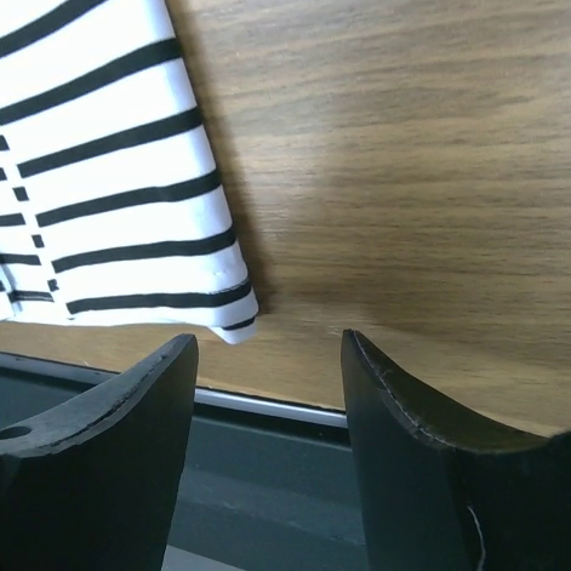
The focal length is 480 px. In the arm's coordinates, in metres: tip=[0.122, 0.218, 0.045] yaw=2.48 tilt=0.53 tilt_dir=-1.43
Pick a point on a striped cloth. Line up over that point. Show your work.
Striped cloth: pixel (60, 200)
Where the gripper would land: (297, 306)
Error right in the picture ~ -0.089 m
Error up in the picture ~ 0.032 m
Picture right, in the arm's axes = (cos(yaw), sin(yaw)) = (cos(2.48), sin(2.48)) = (-0.789, 0.614)
Picture up, in the arm's axes = (-sin(yaw), cos(yaw)) = (-0.614, -0.789)
Move = error right * picture right + error up * picture up = -0.089 * (-0.789, 0.614) + 0.032 * (-0.614, -0.789) = (0.051, -0.080) m
Goal = tip + move = (0.122, 0.218) + (0.051, -0.080) = (0.173, 0.138) m
Length of the move = sqrt(0.051**2 + (-0.080)**2) = 0.095 m
Lined up to begin with (within 0.02 m)? 0.095 >= 0.02, so no
